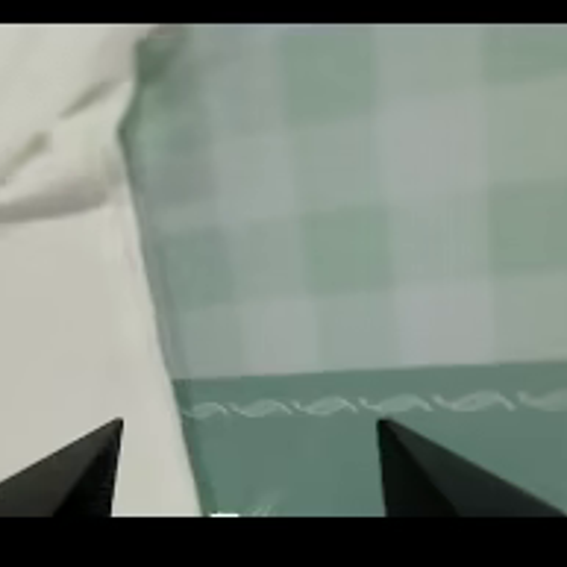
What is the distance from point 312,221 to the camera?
31.6cm

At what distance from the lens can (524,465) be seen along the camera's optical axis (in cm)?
31.6

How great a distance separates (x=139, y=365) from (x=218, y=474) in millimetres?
78

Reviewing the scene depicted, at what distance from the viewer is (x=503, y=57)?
26.7cm

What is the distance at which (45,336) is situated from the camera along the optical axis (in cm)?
39.6

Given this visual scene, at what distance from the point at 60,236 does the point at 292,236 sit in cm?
13.6

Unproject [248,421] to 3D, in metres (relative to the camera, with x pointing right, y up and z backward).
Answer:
(-0.019, -0.076, -0.366)

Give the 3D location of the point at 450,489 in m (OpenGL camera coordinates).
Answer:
(0.036, -0.045, -0.147)

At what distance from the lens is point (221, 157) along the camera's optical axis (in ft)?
1.051

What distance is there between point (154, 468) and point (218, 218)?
0.164m

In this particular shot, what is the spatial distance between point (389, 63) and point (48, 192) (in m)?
0.192

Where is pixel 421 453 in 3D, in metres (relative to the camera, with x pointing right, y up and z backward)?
(0.034, -0.042, -0.168)

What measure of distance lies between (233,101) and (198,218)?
0.061m

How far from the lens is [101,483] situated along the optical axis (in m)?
0.168

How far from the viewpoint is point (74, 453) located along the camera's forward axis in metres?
0.161

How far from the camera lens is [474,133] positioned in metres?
0.279

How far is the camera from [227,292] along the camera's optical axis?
34.4 cm
